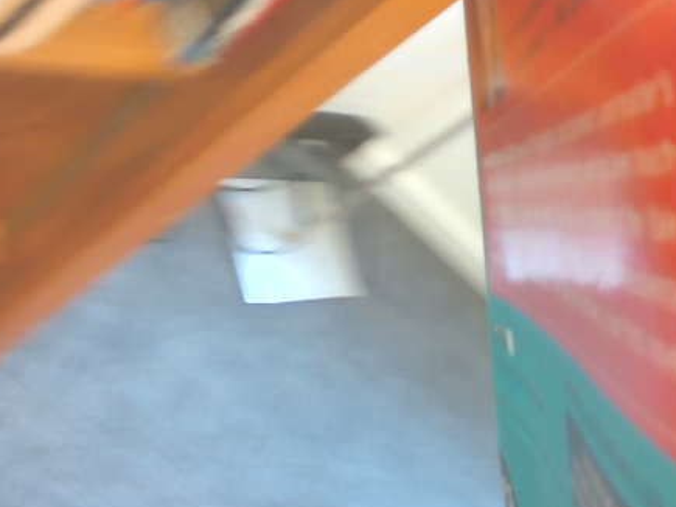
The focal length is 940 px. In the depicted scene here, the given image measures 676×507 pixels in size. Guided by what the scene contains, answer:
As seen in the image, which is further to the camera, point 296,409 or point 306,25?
point 296,409

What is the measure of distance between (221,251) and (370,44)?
78.9 cm

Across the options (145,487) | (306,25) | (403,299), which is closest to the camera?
(306,25)

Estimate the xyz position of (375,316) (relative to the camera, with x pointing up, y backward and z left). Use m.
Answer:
(-0.091, -1.363, -0.054)

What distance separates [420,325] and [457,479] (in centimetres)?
22.8

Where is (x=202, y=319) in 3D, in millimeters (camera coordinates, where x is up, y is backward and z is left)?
(-81, -1166, 165)

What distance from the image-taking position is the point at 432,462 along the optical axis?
4.377 feet

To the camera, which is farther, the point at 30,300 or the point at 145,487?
the point at 145,487

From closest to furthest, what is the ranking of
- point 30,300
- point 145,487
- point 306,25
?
point 306,25 < point 30,300 < point 145,487

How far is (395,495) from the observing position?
1.270m

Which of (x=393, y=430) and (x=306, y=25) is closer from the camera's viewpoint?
(x=306, y=25)

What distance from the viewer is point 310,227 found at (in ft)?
4.407

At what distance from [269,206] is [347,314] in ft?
0.616

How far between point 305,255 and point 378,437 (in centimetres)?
26.8

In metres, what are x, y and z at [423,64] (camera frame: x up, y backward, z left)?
(0.272, -1.344, -0.123)

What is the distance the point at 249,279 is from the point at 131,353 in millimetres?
210

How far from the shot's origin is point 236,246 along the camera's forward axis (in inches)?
49.01

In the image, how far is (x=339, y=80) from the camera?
48.1 cm

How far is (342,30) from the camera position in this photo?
1.478 feet

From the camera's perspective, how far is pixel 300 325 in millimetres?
1268

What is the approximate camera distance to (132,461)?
1.042 meters

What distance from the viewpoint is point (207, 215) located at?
122.7 cm

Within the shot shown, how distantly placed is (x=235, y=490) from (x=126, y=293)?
0.858 ft
